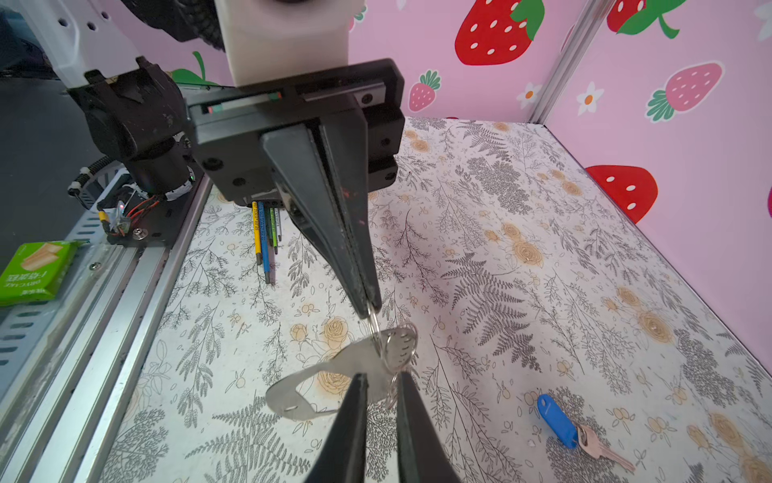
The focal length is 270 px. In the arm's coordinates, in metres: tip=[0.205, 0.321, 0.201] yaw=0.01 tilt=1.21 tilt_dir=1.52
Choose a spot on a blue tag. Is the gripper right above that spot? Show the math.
Blue tag: at (551, 411)
Where the gripper would land: (343, 454)
Gap right in the picture ~ 0.199 m
Gap up in the picture ~ 0.030 m
Picture right, in the arm's axes = (cos(yaw), sin(yaw)) = (cos(0.01), sin(0.01)) = (1.000, 0.010)
Picture up, in the arm's axes = (-sin(yaw), cos(yaw)) = (-0.010, 1.000)
Move = gap right * picture right + gap up * picture up = 0.199 * (1.000, 0.010) + 0.030 * (-0.010, 1.000) = (0.199, 0.032) m
New position = tip + move = (0.205, 0.321) + (0.199, 0.032) = (0.404, 0.353) m
Distance to move = sqrt(0.199**2 + 0.032**2) = 0.202 m
Lined up (within 0.02 m)? 0.202 >= 0.02, so no
